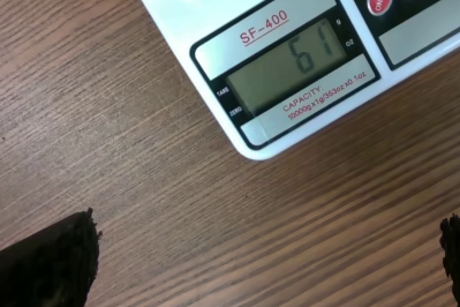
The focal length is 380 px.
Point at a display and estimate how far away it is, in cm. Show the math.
Location: (310, 51)
Endpoints: (238, 96), (336, 37)
Size in pixels = √((336 - 238)² + (96 - 37)²) = 114 px
True size ≈ 5.0 cm
Depth = focal length · true size / size in pixels = 380 · 5.0 / 114 = 16.7 cm
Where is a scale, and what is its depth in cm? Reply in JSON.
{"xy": [303, 22], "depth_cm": 16.1}
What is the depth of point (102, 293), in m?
0.196
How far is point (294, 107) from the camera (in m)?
0.168
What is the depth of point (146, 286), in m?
0.196
